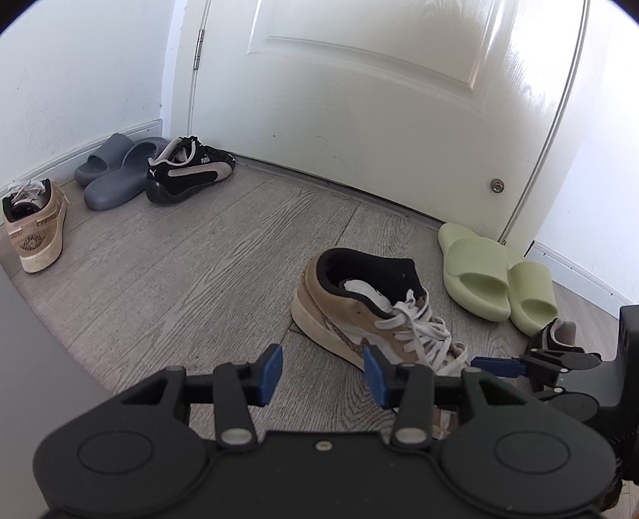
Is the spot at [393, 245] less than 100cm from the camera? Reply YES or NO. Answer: YES.
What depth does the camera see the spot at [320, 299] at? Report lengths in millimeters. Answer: 257mm.
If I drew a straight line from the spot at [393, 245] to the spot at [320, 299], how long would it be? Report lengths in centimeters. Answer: 28.6cm.
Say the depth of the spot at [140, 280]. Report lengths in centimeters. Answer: 31.6cm.
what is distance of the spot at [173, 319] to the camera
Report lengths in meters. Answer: 0.289m.
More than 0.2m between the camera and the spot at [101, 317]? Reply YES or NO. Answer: YES.
